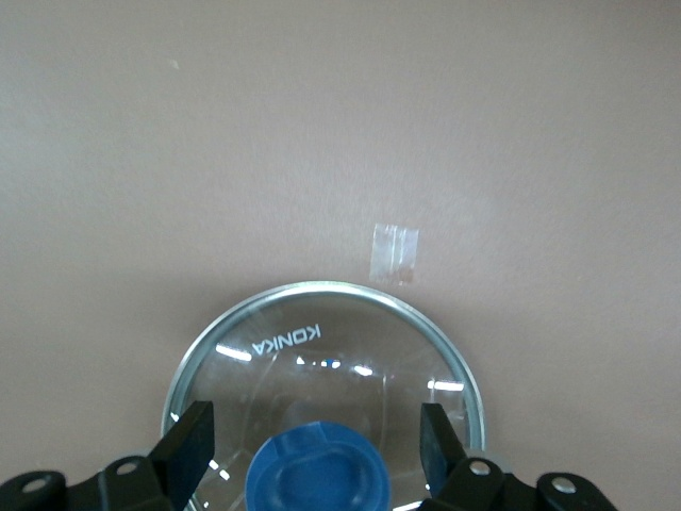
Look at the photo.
Query: Tell me the distance from the camera to the lid near (318, 346). In inches, please. Number only.
Result: 8.7
Query: From the camera, how far is pixel (171, 356) (inches)? Number only.
Result: 8.8
Query: Say how far the lid near (318, 346) is from pixel (158, 185). In inches, please. Number only.
Result: 4.9
Query: How far does pixel (305, 63) sit from pixel (315, 216) (inches)? Number only.
Result: 3.3
Query: How much distance separates the camera from pixel (570, 320) (inches)? Number only.
Result: 8.7
Query: How long would a straight line from pixel (171, 356) to pixel (420, 95) be (inches)? Number only.
Result: 7.7
Query: Pixel (158, 185) is how far from the camera (inches)? Number only.
Result: 8.8
